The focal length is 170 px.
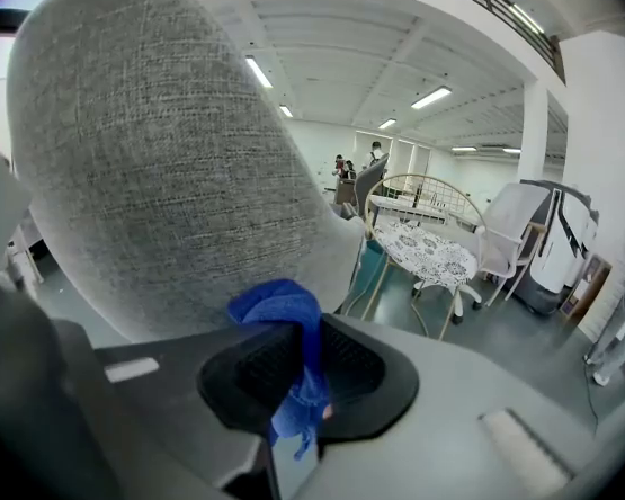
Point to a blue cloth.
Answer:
[280, 310]

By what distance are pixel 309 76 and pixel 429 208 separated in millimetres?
3484

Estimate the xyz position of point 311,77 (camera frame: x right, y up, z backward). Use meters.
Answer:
(-0.029, 3.467, -2.443)

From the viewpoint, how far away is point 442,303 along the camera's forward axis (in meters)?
0.979

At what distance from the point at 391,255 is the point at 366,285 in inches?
22.08

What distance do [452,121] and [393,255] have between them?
5.131 metres

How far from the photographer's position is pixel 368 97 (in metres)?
2.772

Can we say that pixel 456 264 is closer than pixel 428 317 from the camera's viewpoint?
Yes

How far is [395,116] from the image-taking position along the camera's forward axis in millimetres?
3638

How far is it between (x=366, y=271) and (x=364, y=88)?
12.998 feet

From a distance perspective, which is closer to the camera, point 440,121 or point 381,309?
point 381,309

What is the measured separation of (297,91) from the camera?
10.356ft

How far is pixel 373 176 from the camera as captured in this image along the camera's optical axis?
0.744m

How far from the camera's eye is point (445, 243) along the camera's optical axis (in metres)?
0.611

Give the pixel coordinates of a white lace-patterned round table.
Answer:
(429, 251)

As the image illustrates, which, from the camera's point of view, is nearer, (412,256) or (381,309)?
(412,256)

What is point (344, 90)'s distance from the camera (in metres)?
2.863

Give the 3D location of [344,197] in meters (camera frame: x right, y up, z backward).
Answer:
(0.729, 1.200, -3.752)

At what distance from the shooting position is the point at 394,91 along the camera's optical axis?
2441 mm
